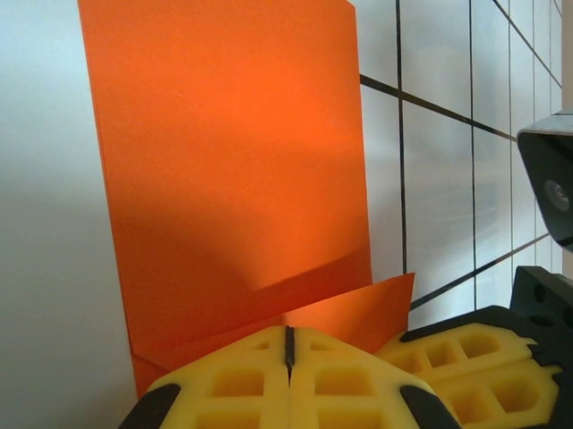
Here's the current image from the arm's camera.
> Need depth of the point at column 504, row 185 from the camera. Give it in inches.
11.4 in
> does the camera sit more than 2 in from the point at column 206, row 239
Return a boolean.
true
> I'm wondering how far the point at column 135, row 361 is from the point at column 504, row 185. Give it in inches.
12.0 in
> How far is the point at column 160, row 59 from me, looking through this camera, in inches?
3.2 in
> So how far is the point at column 39, row 250 from the point at column 194, row 376, in inches?
1.5 in
> From where this photo was taken, how far away is the point at column 39, row 250, in inches?
2.5 in
> Which is further off, the point at column 194, row 376 or the point at column 426, row 69?
the point at column 426, row 69
> From the viewpoint of this shot, is the point at column 135, row 361 under 6 in away? Return a boolean.
true
